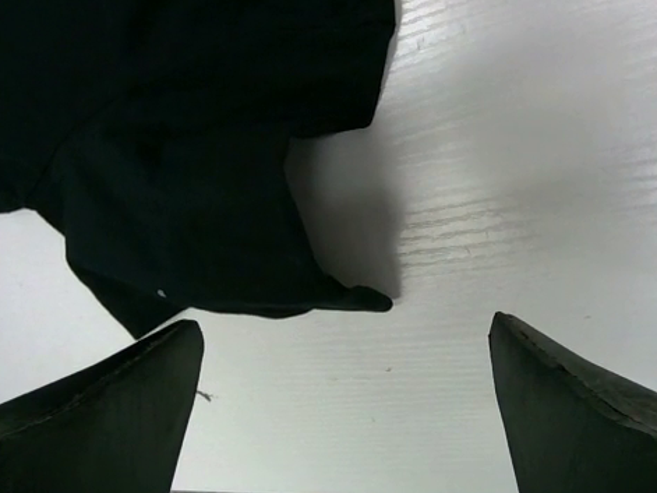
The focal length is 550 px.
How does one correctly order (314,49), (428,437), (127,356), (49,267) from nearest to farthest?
(127,356)
(314,49)
(428,437)
(49,267)

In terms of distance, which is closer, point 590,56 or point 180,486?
point 590,56

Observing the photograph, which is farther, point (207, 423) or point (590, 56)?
point (207, 423)

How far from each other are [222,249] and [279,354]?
0.080 meters

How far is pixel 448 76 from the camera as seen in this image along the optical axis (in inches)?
7.79

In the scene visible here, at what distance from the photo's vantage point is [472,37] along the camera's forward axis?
19.0 centimetres

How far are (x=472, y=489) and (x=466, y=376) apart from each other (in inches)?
2.62

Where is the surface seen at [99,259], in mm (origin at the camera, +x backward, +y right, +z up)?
(-258, -104, -6)

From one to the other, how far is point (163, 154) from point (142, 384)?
14.2 centimetres

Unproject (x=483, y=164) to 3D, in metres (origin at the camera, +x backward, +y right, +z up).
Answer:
(-0.205, 0.058, 0.031)

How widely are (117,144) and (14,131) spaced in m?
0.069

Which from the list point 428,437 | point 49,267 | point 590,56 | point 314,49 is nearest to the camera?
point 590,56

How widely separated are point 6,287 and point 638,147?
0.339m

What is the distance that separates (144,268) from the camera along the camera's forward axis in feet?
0.794

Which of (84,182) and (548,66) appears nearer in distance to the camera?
(548,66)

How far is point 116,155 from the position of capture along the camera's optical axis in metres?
0.249

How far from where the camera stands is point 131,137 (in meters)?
0.246

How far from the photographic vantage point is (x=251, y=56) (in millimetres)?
218

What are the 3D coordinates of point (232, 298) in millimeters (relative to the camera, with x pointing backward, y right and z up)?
(-221, -38, -20)

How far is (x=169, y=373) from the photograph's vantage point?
0.413 ft

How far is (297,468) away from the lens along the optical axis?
30.3 cm

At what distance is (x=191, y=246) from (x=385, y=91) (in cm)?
9.7

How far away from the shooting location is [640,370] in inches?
8.28
